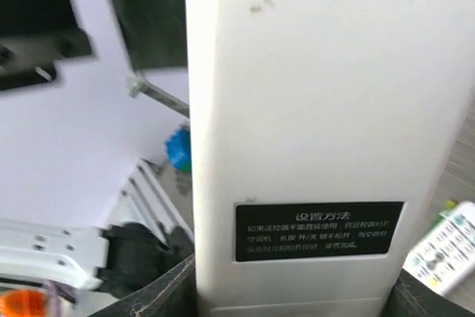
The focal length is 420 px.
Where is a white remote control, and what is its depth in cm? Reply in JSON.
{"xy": [467, 237], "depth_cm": 36.1}
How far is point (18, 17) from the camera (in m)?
0.140
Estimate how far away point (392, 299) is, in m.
0.113
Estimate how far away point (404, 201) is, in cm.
9.1
